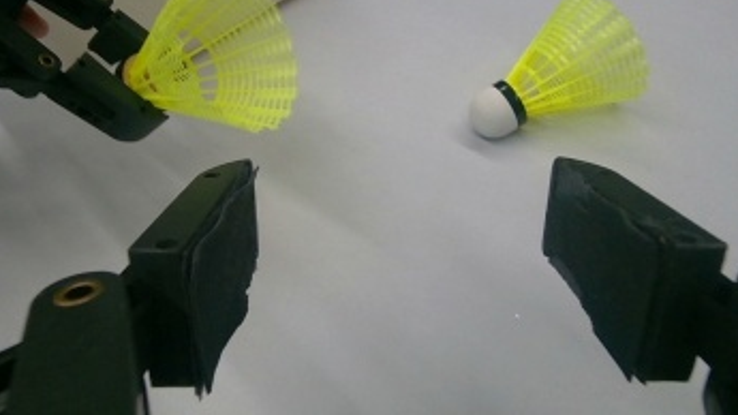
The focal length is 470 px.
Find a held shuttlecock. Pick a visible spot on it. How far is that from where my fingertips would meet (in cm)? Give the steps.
Where the fingertips would meet: at (399, 185), depth ~ 11.2 cm
Held shuttlecock: at (219, 63), depth ~ 19.1 cm
Forward = object depth - fingertip depth = 19.1 - 11.2 = 7.9 cm
Right of the fingertips ~ -6.8 cm
Down from the fingertips ~ -4.6 cm
Distance = sqrt(forward**2 + right**2 + down**2) = sqrt(7.9**2 + (-6.8)**2 + (-4.6)**2) = 11.4 cm
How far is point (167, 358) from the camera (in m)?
0.069
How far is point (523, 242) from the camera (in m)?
0.206
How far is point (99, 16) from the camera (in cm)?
20.1
